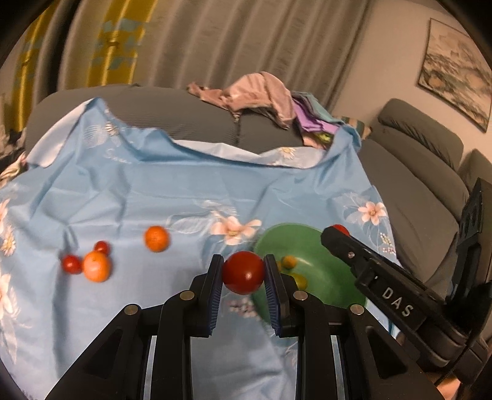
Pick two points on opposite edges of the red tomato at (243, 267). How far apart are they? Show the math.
True size: about 2.8 cm
Edge pixels: (243, 250), (243, 295)
Size in the image = 295 - 250 = 45 px
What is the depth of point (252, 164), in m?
0.610
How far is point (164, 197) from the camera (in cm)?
38.2
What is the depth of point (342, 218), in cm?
59.1
